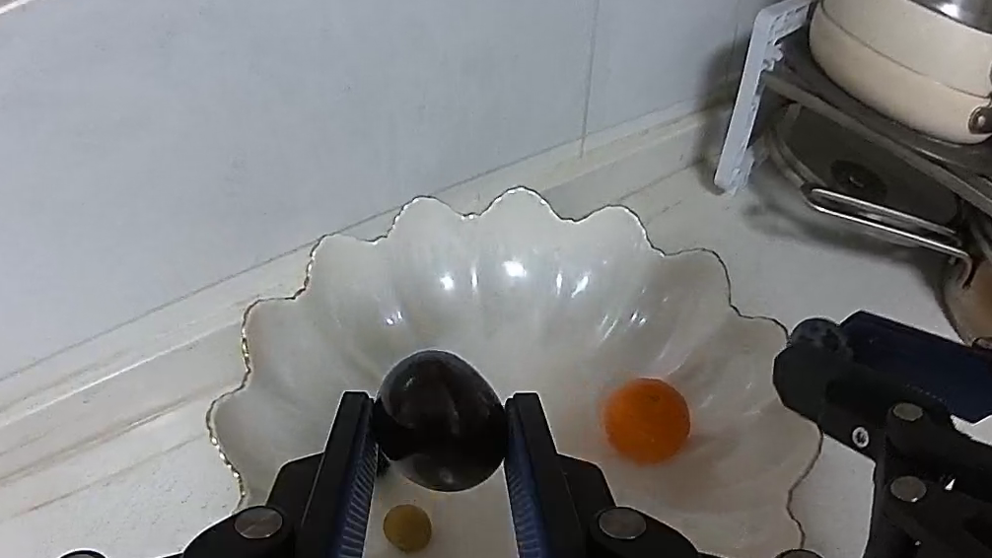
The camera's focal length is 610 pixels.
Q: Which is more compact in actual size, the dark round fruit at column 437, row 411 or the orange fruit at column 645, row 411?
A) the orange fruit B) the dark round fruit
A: B
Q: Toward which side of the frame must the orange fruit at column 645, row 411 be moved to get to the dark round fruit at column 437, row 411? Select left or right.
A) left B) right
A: A
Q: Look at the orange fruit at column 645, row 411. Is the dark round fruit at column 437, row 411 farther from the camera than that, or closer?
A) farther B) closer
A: B
